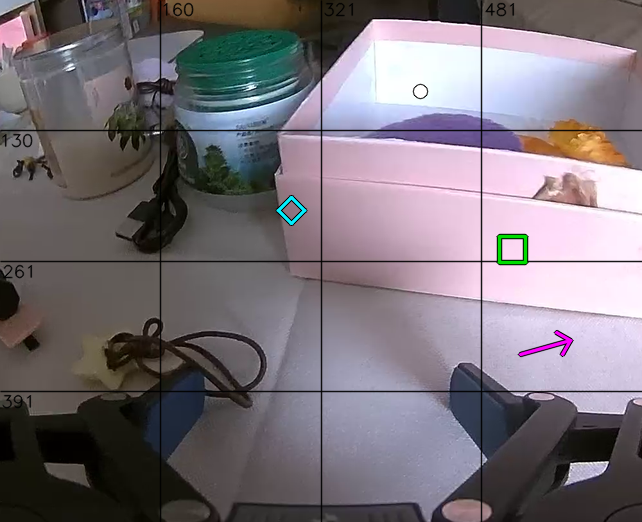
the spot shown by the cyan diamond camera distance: 18.7 cm
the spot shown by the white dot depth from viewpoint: 32.7 cm
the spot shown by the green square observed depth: 17.0 cm
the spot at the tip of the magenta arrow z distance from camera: 17.0 cm
